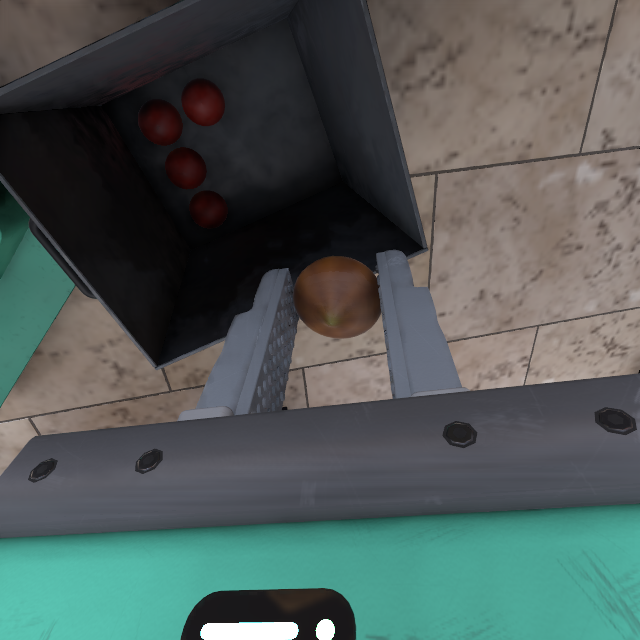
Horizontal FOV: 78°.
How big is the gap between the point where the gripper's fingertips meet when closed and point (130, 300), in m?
0.406

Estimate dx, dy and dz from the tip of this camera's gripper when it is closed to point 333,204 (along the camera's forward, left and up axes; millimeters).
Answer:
(567, -19, 198)

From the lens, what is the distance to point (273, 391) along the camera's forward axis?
0.108m

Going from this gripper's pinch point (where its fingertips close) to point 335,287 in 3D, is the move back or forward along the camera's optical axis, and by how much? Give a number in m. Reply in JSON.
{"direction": "back", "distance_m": 0.019}

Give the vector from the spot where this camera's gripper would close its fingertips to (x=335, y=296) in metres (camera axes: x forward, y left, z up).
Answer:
(-0.019, 0.001, -0.007)

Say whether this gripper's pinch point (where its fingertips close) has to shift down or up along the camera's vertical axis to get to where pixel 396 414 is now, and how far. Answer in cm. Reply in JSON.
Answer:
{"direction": "down", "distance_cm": 3.0}

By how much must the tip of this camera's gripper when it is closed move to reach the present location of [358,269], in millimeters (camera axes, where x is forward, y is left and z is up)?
(-18, -7, 3)

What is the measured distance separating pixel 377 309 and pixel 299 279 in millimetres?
30

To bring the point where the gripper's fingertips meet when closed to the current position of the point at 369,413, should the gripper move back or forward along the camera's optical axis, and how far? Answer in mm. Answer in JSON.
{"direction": "back", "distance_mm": 88}

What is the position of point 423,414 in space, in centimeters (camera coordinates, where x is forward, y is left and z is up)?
(6.2, -1.6, -1.5)

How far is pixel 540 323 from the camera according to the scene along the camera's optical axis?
1117mm

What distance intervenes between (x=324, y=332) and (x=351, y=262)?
1.11 inches

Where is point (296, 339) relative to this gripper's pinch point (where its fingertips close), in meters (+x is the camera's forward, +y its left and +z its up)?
(0.840, 0.066, -0.064)

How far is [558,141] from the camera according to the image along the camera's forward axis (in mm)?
861

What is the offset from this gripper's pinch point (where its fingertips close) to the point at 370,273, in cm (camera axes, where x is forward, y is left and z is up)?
(-1.6, -1.1, 0.2)

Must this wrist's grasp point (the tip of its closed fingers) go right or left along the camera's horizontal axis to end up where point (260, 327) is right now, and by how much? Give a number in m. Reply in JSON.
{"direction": "left", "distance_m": 0.024}

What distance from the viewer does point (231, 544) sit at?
50mm

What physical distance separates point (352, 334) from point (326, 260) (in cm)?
2.9

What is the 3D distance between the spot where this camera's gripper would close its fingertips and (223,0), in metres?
0.349

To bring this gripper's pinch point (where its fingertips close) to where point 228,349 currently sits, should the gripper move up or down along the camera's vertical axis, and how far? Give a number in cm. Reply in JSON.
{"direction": "down", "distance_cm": 2.3}
